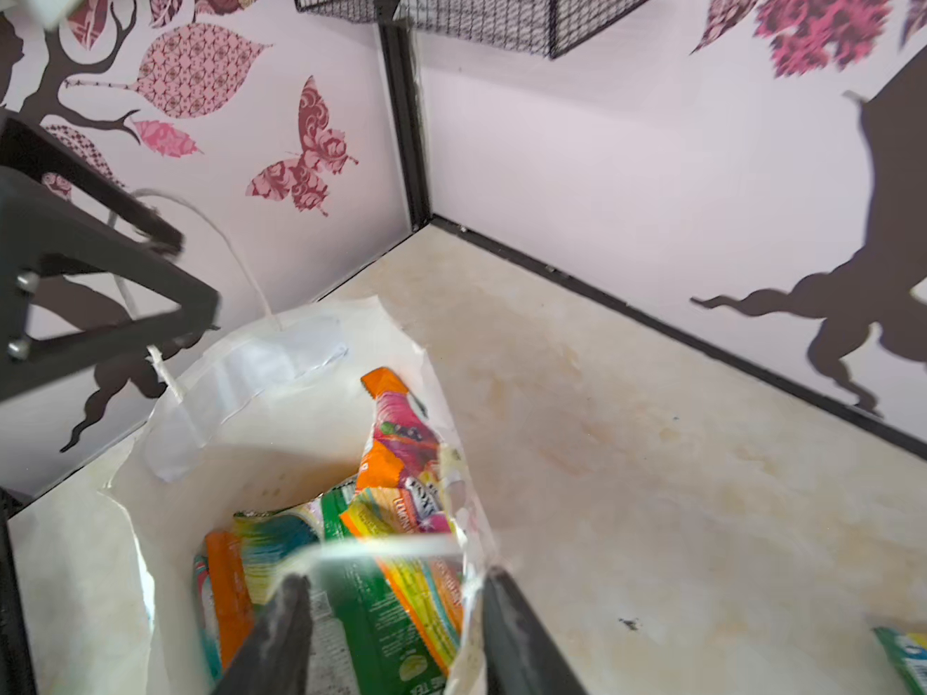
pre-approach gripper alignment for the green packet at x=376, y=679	1 centimeter left and 20 centimeters down.
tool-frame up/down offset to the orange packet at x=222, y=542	Move 18 centimeters down.
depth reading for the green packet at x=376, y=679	27 centimeters.
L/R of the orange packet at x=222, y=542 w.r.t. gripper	Left.
